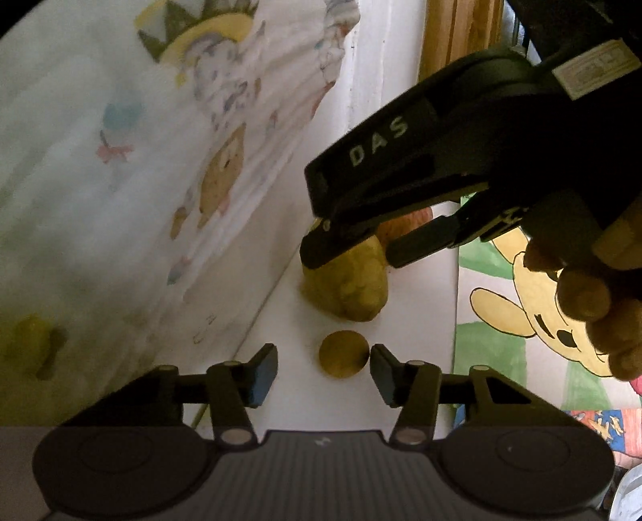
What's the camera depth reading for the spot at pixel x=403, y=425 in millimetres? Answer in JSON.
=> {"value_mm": 64}
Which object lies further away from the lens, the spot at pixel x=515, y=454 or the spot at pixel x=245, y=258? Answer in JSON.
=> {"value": "spot at pixel x=245, y=258"}
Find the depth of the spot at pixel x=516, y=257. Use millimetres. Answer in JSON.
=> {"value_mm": 255}
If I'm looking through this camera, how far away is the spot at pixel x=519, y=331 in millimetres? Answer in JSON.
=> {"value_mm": 196}
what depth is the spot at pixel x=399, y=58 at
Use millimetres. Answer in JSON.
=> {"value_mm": 230}
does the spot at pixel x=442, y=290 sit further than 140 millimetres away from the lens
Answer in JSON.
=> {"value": true}
